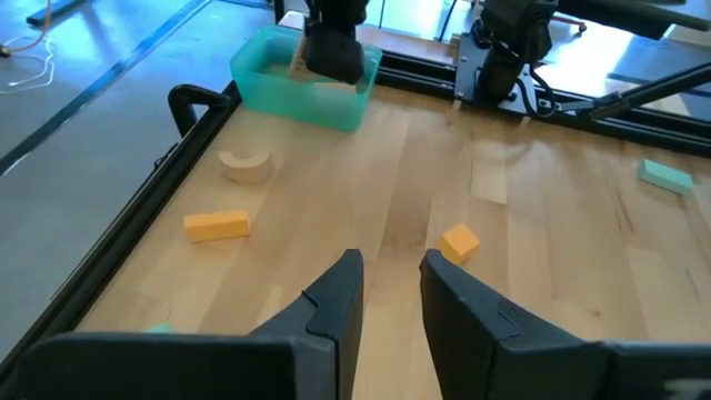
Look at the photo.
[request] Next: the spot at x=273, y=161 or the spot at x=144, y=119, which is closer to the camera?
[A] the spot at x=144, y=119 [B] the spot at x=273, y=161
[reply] B
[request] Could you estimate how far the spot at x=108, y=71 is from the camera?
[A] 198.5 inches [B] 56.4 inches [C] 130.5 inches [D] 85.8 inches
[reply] D
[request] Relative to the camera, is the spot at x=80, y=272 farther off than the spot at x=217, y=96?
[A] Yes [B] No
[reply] B
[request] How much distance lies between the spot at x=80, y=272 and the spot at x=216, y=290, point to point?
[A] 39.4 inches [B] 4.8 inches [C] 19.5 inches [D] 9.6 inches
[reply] B
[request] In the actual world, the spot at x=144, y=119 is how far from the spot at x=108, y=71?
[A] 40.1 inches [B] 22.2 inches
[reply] B
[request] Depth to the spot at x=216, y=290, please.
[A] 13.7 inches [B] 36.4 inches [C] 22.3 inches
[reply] A
